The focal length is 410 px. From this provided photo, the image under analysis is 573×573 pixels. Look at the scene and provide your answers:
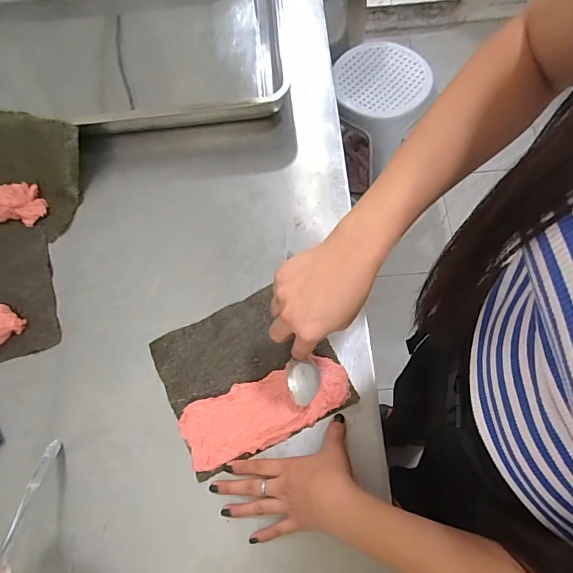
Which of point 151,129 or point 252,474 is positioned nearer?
point 252,474

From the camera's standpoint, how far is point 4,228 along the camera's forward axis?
0.61 m

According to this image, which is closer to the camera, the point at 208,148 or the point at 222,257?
the point at 222,257

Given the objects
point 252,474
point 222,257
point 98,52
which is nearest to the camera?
point 252,474

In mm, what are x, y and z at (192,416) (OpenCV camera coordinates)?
(-105, 149, 455)

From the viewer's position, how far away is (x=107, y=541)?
41.9 cm

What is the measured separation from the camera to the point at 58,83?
99.1 centimetres

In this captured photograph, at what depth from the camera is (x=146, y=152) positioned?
26.37 inches

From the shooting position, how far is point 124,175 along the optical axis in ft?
2.13

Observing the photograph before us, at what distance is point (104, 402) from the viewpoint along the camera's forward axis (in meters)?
0.49

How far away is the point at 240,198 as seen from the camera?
0.60 m

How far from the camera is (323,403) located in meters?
0.45

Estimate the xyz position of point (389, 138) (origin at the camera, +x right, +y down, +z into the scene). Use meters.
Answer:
(0.285, -0.391, 1.162)

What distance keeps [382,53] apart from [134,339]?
3.446 ft

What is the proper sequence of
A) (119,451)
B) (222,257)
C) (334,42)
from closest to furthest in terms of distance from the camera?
(119,451) → (222,257) → (334,42)

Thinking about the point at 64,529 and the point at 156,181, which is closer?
the point at 64,529

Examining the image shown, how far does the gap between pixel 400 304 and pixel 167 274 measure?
35.91 inches

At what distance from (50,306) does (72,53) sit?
65.7 centimetres

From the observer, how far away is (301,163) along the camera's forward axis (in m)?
0.62

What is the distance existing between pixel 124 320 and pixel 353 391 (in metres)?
0.30

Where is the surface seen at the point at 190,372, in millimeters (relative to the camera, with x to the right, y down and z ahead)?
(-113, 105, 487)

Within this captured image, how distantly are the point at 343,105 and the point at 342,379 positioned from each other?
2.944ft

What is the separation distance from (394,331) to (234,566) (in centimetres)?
99.5
